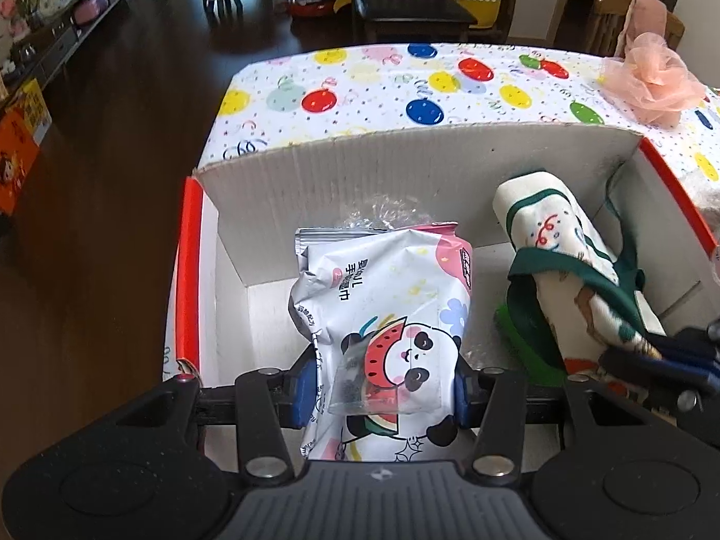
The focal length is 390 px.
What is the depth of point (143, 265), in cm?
110.3
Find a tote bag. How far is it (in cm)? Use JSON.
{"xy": [556, 246], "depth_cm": 16.6}
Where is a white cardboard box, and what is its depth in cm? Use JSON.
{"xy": [411, 164], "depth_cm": 20.3}
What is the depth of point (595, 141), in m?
0.21
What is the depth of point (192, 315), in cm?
13.4
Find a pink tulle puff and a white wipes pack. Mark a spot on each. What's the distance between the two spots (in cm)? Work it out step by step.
Pink tulle puff: at (649, 86), depth ≈ 37.0 cm
White wipes pack: at (385, 309), depth ≈ 12.9 cm
Offset in the image plane ≈ 41.5 cm
Depth offset = 37.0 − 12.9 = 24.1 cm
Distance = √(offset in the image plane² + depth offset²) = √(41.5² + 24.1²) = 48.0 cm
